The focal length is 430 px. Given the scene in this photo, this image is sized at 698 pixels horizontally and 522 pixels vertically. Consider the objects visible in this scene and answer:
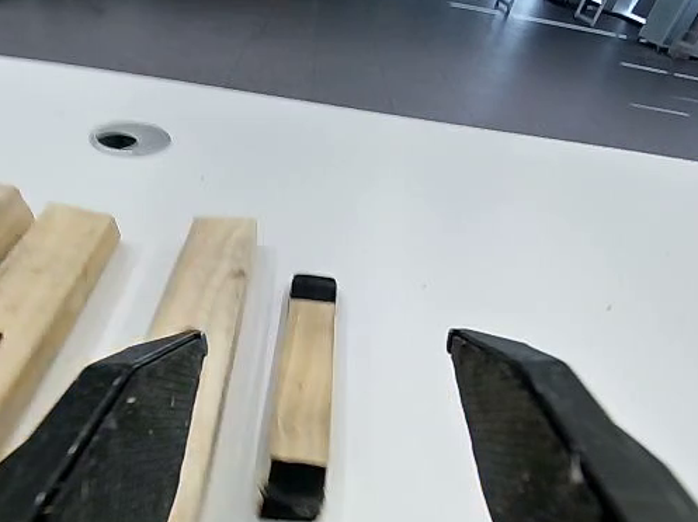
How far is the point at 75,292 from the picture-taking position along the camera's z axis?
192 millimetres

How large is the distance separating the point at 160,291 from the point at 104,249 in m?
0.037

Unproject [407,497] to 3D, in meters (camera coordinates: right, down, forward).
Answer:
(0.024, 0.094, 0.161)

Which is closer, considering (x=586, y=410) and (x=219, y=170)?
(x=586, y=410)

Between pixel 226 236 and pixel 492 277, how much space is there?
6.73 inches

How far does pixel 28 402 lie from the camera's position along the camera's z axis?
160mm

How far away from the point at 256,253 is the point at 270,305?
4.4cm

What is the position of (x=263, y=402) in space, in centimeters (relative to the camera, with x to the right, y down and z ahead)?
(-3.8, 6.3, 18.2)

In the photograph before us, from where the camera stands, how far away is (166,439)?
0.252 feet

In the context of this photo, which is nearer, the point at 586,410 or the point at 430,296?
the point at 586,410

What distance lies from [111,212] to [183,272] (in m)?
0.094

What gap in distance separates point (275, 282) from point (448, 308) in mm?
103

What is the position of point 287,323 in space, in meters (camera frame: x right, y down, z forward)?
(-0.031, 0.031, 0.210)

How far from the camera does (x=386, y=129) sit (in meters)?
0.436

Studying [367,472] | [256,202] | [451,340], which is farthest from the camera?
[256,202]

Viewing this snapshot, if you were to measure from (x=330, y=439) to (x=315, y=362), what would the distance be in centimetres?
3.6

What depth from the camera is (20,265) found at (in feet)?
0.631

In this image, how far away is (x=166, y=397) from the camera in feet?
0.257

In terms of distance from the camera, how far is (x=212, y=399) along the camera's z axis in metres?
0.164

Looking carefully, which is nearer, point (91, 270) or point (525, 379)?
point (525, 379)

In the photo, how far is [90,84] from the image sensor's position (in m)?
0.403

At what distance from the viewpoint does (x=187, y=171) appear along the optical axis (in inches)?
12.50

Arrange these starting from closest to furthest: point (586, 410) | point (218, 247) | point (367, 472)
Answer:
point (586, 410) < point (367, 472) < point (218, 247)
